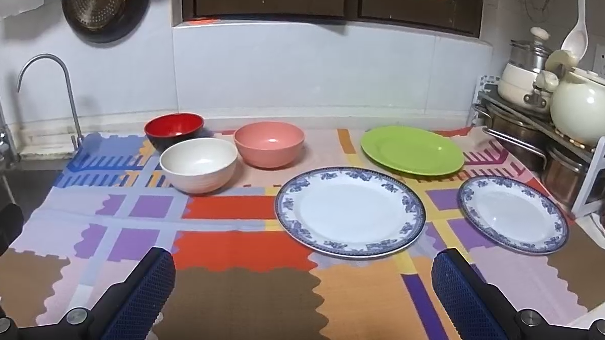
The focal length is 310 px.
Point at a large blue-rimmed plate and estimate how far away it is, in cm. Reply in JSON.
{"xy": [339, 211], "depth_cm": 44.7}
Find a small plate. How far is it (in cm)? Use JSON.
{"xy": [407, 149], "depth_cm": 63.1}
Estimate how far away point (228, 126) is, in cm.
66.3
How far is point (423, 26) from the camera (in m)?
0.684
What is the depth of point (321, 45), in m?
0.624
